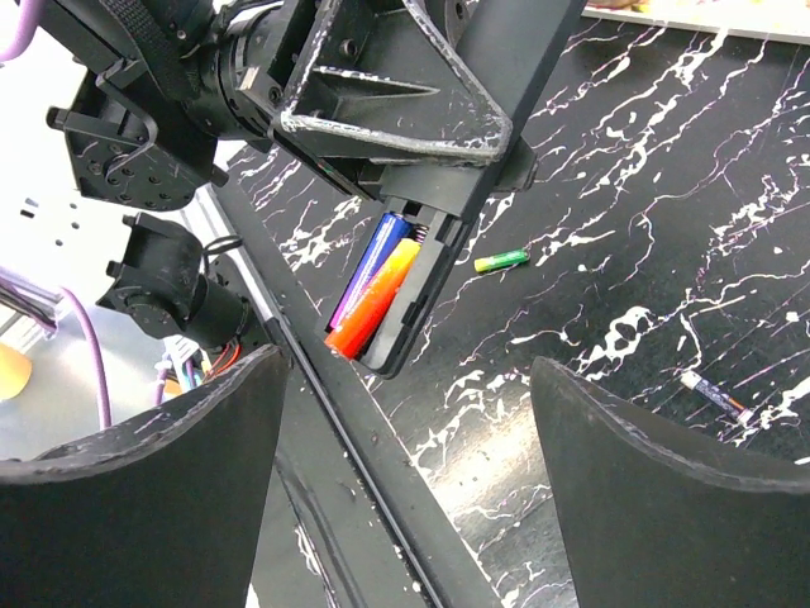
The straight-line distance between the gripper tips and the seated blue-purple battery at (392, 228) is 48 mm.
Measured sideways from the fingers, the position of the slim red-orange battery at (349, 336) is 17 mm to the left.
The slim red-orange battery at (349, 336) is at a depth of 155 mm.
